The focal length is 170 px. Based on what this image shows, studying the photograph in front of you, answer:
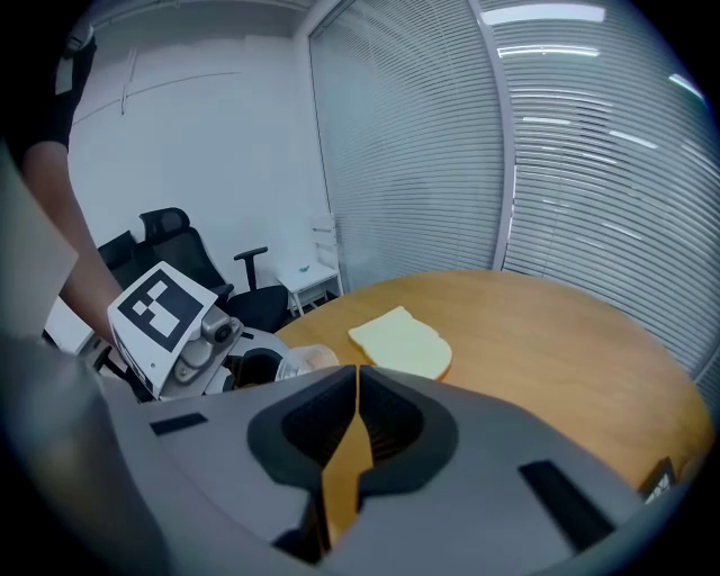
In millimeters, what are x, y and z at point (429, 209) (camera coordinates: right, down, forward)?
(283, -318, 658)

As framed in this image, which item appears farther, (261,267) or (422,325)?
(261,267)

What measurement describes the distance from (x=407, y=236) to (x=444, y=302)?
1.779 feet

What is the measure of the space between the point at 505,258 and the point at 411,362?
0.58 meters

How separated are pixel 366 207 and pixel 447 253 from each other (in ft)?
1.71

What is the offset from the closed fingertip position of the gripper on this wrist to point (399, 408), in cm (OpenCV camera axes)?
(2.4, 0.2, -4.2)

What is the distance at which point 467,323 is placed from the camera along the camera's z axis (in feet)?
0.88

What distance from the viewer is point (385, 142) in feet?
2.14

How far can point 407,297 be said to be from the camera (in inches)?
14.02

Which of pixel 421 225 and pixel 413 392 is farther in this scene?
pixel 421 225

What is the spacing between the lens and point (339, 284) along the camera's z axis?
4.522 feet

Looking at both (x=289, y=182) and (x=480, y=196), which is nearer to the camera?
(x=480, y=196)

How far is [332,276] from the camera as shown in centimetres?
129.7

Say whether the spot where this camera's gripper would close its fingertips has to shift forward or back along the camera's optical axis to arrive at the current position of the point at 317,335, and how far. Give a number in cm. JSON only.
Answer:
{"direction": "forward", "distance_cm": 17.0}

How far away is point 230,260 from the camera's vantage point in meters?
1.06

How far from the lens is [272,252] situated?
4.135ft

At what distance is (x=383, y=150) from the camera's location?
68.2 cm

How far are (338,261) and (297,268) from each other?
0.41m

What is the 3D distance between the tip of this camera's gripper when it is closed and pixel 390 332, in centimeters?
14.7

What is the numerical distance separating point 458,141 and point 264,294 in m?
1.27

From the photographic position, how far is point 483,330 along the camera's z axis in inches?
9.78

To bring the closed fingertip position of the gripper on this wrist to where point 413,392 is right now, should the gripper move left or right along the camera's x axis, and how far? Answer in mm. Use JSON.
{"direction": "right", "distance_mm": 30}

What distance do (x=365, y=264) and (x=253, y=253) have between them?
75.4 cm

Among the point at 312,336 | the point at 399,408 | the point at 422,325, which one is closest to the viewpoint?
the point at 399,408

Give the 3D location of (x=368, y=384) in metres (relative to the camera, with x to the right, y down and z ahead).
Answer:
(0.004, 0.058, 0.091)

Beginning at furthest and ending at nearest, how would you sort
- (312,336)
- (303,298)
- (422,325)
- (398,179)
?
(303,298), (398,179), (312,336), (422,325)

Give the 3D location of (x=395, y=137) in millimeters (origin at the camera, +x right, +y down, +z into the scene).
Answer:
(147, -654, 608)
